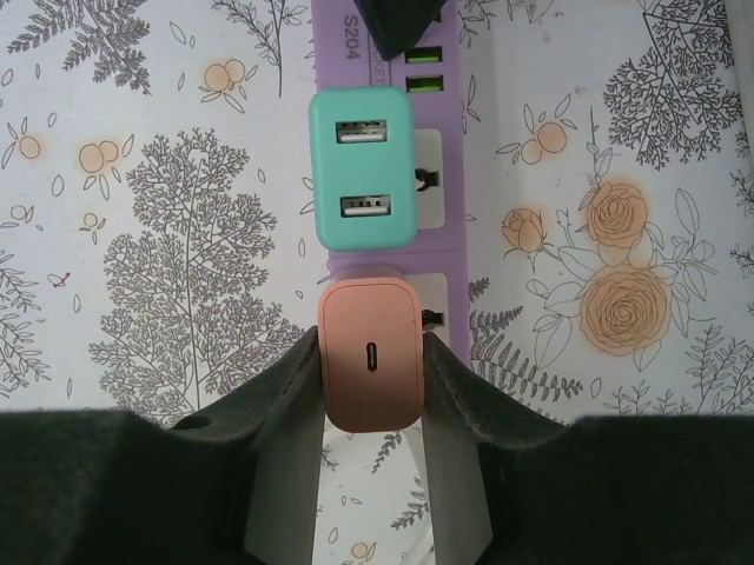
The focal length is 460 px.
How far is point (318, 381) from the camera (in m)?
0.123
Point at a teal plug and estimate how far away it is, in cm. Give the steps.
Location: (359, 126)
Edges: (359, 87), (366, 249)
Size in the image = sqrt((366 - 359)^2 + (249 - 87)^2) = 162 px
True size: about 3.9 cm
Depth = focal length * true size / size in the image = 460 * 3.9 / 162 = 11.1 cm
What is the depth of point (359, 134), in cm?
11.3
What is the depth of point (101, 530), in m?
0.035
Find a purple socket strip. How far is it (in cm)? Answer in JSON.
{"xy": [349, 61], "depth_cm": 15.3}
